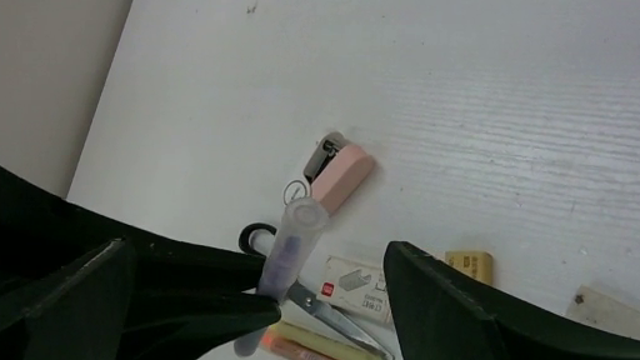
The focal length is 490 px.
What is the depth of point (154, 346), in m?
0.17
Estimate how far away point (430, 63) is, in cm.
32.9
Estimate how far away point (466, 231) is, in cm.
28.3
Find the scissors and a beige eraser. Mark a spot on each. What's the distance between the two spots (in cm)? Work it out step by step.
Scissors: pixel (329, 315), depth ≈ 33.2 cm
Beige eraser: pixel (349, 169), depth ≈ 32.9 cm
Offset in the image plane ≈ 9.9 cm
Depth offset = 33.2 − 32.9 = 0.3 cm
Straight-line distance = √(offset in the image plane² + depth offset²) = √(9.9² + 0.3²) = 9.9 cm
